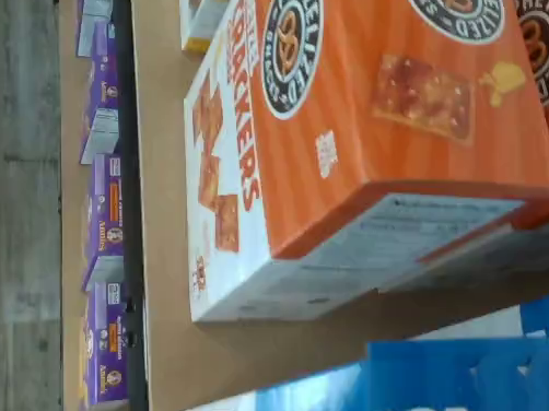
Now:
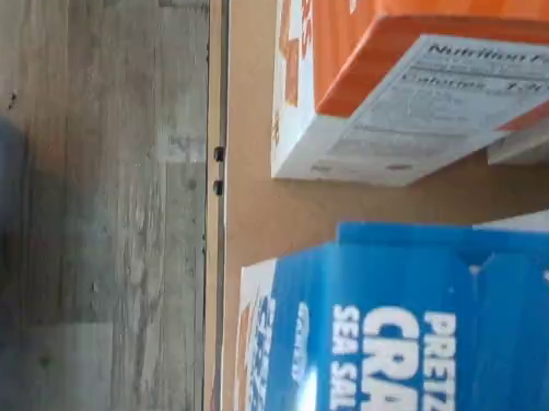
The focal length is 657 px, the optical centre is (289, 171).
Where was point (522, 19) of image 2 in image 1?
[461, 181]
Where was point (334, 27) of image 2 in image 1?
[298, 188]
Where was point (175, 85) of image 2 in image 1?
[23, 240]
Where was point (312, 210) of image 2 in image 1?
[233, 351]
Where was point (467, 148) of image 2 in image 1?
[381, 279]
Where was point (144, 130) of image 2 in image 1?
out of view
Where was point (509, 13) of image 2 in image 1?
[452, 177]
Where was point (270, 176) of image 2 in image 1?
[191, 320]
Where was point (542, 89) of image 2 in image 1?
[460, 228]
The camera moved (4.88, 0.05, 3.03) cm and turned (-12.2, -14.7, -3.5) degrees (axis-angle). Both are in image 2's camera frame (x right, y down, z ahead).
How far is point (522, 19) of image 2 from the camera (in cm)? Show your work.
Match in image 1: (461, 181)
Lens distortion: small
With the camera's turn undone = (461, 181) rotated by (12.2, 14.7, 3.5) degrees = (668, 49)
Disparity in x = 668 − 522 = 146 px
Pixels from centre = 668 − 289 = 379 px
Depth = (focal length × move right − pixels from centre × move ahead) ÷ disparity = (657 × 4.88 − 379 × 3.03) ÷ 146 = (3206.16 − 1148.37) ÷ 146 = 2057.79 ÷ 146 = 14.1 cm
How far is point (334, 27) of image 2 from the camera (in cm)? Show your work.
Match in image 1: (298, 188)
Lens distortion: small
With the camera's turn undone = (298, 188) rotated by (12.2, 14.7, 3.5) degrees = (477, 50)
Disparity in x = 477 − 334 = 143 px
Pixels from centre = 477 − 289 = 188 px
Depth = (focal length × move right − pixels from centre × move ahead) ÷ disparity = (657 × 4.88 − 188 × 3.03) ÷ 143 = (3206.16 − 569.64) ÷ 143 = 2636.52 ÷ 143 = 18.4 cm
